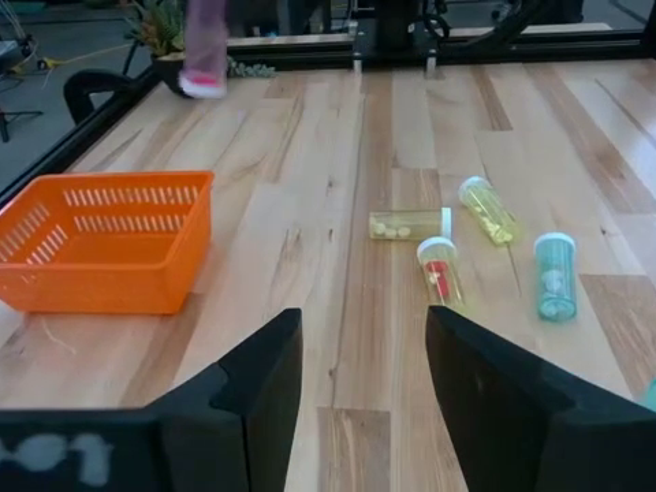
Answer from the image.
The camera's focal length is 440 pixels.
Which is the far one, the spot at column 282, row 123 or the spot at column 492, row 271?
The spot at column 282, row 123
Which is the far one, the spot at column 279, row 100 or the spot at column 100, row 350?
The spot at column 279, row 100
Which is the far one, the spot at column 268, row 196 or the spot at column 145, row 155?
The spot at column 145, row 155
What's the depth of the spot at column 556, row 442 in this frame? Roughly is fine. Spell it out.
Two inches
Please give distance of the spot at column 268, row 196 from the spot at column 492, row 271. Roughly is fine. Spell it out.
Eight inches
